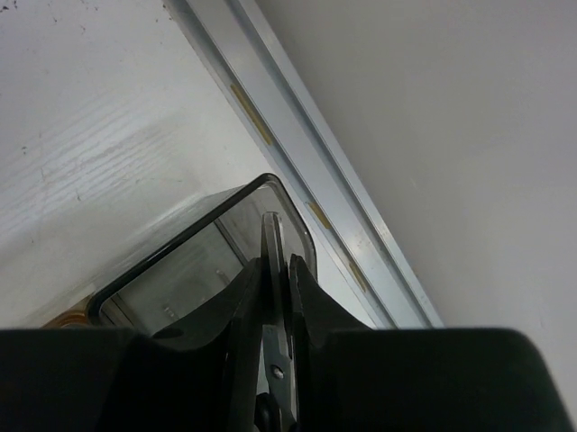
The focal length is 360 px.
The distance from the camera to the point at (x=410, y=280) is 0.30 m.
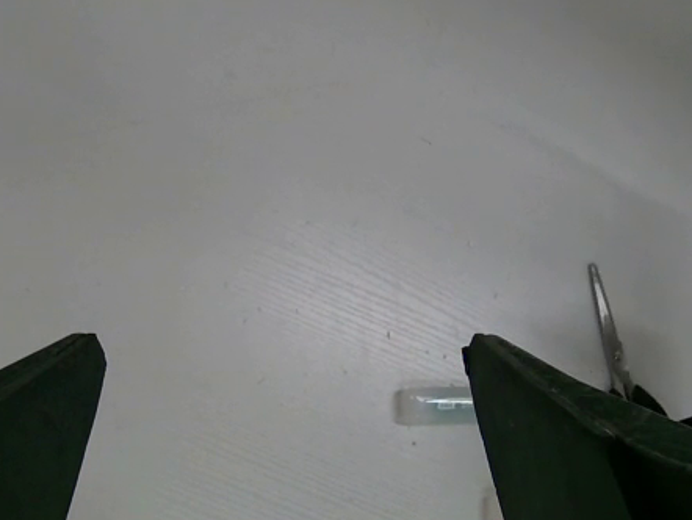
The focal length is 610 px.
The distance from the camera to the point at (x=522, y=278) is 0.46 m.
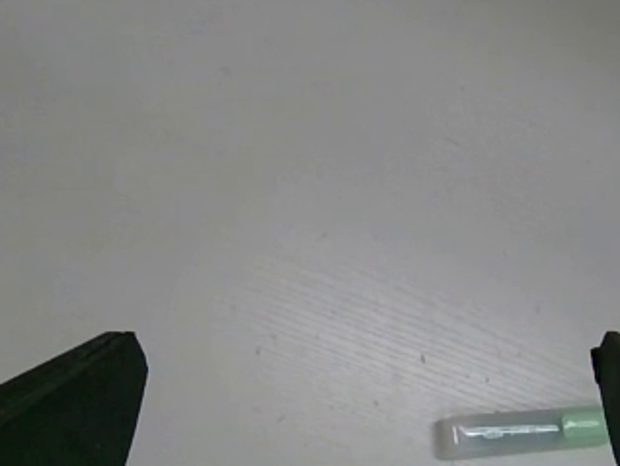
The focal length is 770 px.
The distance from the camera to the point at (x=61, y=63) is 0.44 m.
